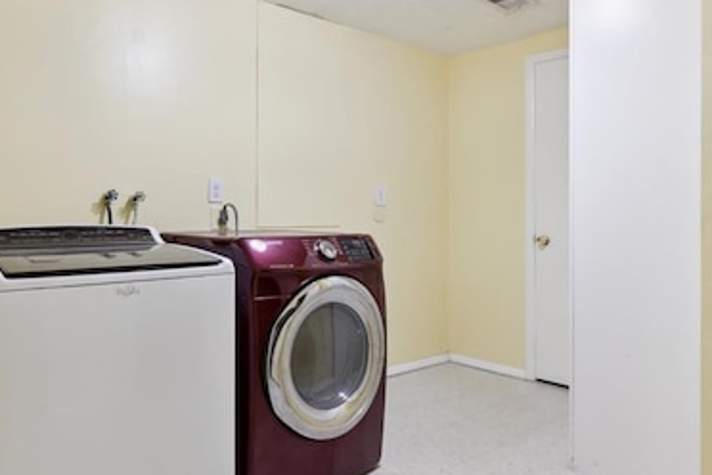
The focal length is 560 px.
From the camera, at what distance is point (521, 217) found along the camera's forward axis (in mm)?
3415

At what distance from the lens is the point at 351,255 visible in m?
2.00

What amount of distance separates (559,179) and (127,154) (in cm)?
233

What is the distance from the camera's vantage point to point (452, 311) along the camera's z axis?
3778 mm

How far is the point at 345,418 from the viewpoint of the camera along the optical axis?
1.97 metres

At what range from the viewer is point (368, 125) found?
329cm

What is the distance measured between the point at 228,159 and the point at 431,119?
1567 mm

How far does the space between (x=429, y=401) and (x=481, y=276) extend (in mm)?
979

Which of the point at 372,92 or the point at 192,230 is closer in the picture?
the point at 192,230

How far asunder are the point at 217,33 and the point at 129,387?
179 centimetres

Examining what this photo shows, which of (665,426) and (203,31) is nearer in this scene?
(665,426)

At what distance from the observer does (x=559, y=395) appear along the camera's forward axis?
10.3 ft

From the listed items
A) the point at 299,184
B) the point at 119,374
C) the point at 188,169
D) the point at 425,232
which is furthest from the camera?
the point at 425,232

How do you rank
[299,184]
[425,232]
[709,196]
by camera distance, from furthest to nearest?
1. [425,232]
2. [299,184]
3. [709,196]

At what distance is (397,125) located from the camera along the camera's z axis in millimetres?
3446

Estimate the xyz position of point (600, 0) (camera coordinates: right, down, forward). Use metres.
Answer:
(0.89, -0.87, 2.09)

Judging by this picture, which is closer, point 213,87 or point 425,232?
point 213,87

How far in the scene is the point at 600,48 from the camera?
2.09m

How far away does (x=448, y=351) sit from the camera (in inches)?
149

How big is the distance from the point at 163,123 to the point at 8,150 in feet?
2.07

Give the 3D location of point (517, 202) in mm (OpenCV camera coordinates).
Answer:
(965, -216, 3432)

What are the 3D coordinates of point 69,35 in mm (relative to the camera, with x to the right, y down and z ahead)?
(-1121, -791, 2085)

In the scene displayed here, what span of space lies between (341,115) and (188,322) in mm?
1936
